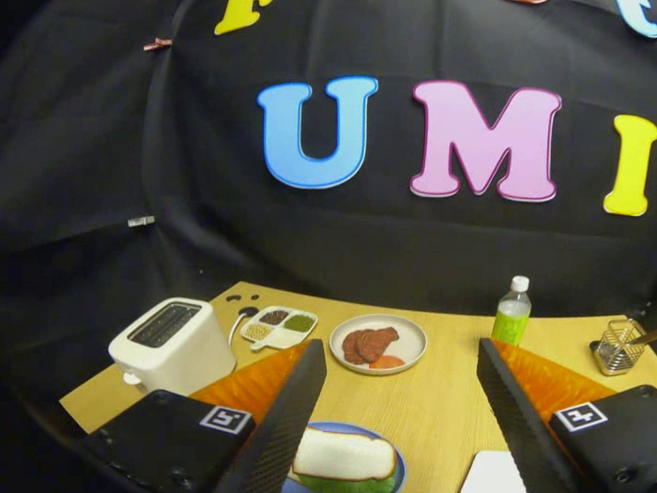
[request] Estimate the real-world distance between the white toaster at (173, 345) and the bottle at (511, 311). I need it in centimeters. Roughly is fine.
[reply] 55
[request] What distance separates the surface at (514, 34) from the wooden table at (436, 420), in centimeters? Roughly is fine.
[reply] 95
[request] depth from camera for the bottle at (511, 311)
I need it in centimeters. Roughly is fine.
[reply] 44
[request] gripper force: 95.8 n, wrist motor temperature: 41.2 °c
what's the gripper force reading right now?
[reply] 95.8 n
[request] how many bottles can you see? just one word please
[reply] one
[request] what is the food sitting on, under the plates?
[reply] a light wooden table
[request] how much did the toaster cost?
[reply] i can't tell the toaster's price from a photo.
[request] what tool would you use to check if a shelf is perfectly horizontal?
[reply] a spirit level
